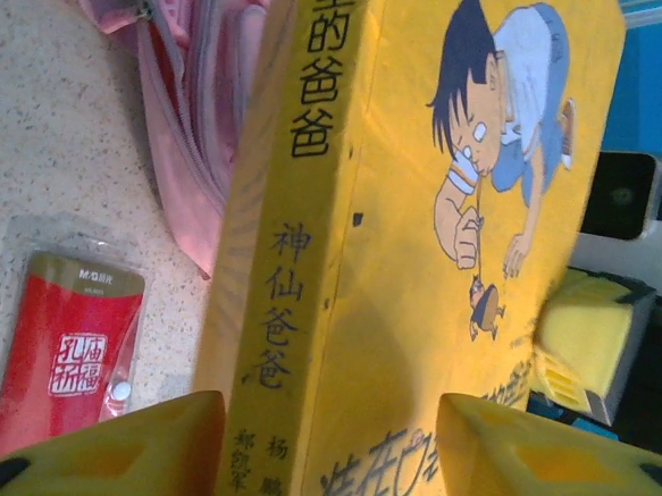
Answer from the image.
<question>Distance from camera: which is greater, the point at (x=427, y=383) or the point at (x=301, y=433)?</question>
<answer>point at (x=427, y=383)</answer>
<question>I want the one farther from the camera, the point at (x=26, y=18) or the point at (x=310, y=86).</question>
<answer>point at (x=26, y=18)</answer>
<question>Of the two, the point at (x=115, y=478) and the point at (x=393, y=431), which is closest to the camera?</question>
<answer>point at (x=115, y=478)</answer>
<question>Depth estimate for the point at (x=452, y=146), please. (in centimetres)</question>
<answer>9.6</answer>
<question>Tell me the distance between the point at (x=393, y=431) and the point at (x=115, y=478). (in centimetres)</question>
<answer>5.3</answer>
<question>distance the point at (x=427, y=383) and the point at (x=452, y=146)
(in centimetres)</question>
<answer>5.3</answer>
